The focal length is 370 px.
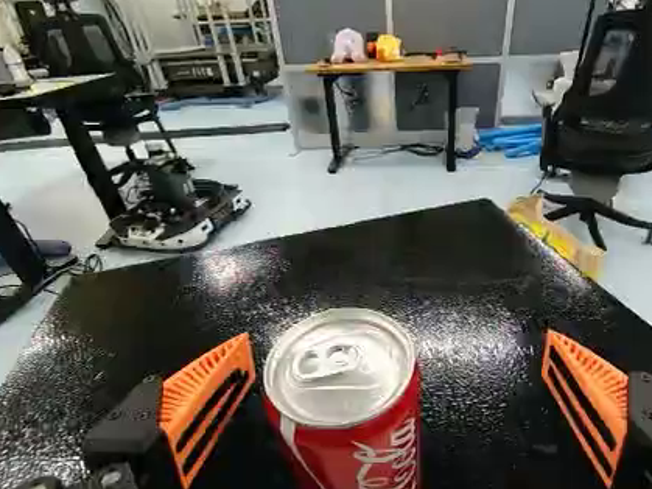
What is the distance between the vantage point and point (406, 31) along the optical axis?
2596 millimetres

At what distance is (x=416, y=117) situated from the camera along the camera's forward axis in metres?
2.835

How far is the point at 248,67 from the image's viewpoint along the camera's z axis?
5160mm

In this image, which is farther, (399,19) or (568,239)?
(399,19)

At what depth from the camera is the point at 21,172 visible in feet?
11.940

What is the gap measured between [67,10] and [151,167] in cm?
90.7

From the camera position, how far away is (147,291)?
1.232 feet

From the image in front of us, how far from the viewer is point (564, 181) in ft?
7.142

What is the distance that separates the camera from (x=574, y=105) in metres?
1.444

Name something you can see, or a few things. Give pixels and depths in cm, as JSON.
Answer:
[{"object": "red can", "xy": [363, 471], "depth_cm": 12.2}]

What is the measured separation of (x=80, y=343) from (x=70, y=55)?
238.7 cm

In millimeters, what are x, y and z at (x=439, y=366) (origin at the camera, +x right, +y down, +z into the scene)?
(78, 85, 244)

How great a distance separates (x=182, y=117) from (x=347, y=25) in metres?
2.715

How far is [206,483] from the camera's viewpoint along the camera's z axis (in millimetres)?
210

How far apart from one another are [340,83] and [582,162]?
6.208 feet

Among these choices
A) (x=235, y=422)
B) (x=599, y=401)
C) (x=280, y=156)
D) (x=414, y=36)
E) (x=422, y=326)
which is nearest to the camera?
(x=599, y=401)

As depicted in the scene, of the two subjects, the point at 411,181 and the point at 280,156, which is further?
the point at 280,156

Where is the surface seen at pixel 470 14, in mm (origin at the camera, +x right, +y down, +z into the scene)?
(985, -1563, 2467)
